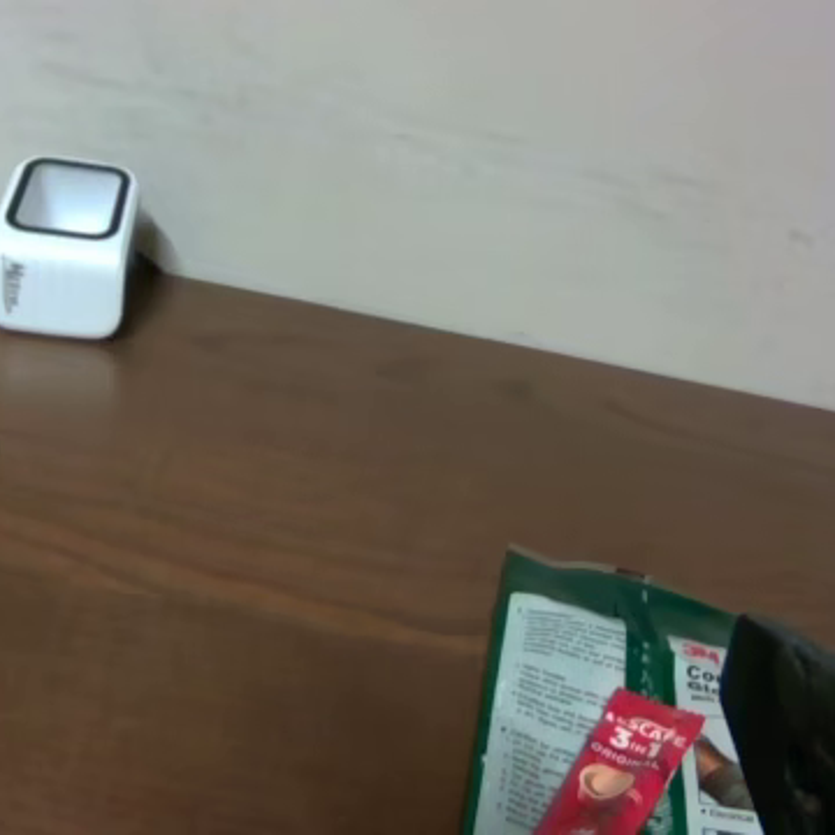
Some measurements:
Prompt: Estimate the gripper-frame move that brings the fingertips to the packet at x=641, y=741. Reply in plain English.
Response: Should be 11.6 centimetres to the right, 15.8 centimetres down and 13.5 centimetres forward.

Prompt: Could you work out how far sideways the hand needs to shift to line up with the package at x=599, y=634? Reply in plain English.
Response: 11.6 centimetres to the right to line up with the package at x=599, y=634.

Prompt: How far must the fingertips go to be at the white barcode scanner? Answer in a sentence.
Response: I'd put it at 43.5 centimetres.

